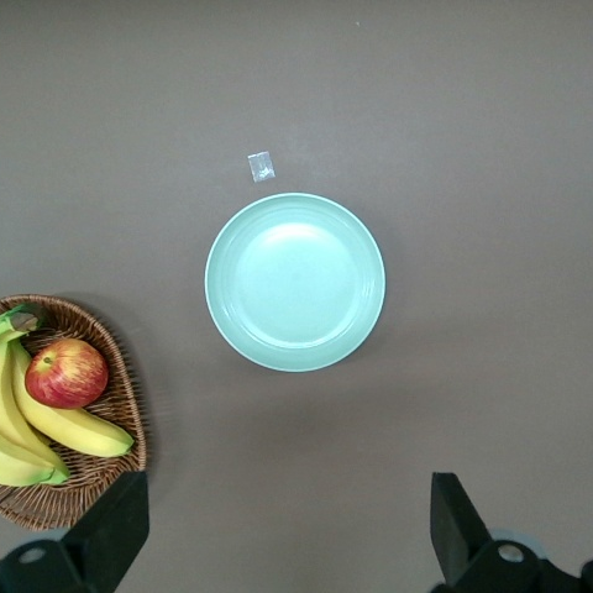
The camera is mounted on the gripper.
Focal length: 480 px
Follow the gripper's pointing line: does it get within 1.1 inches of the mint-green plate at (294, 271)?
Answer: No
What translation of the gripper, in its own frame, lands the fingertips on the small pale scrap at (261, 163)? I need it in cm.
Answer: In the gripper frame, the offset from the fingertips to the small pale scrap at (261, 163) is 5.8 centimetres left, 18.4 centimetres up and 38.9 centimetres forward.
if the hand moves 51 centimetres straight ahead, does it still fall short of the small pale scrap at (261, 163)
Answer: No
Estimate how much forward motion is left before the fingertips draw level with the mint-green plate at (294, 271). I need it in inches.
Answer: The mint-green plate at (294, 271): 15.2 inches.
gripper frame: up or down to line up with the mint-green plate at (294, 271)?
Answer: For pointing at the mint-green plate at (294, 271), the required vertical shift in the gripper frame is up.
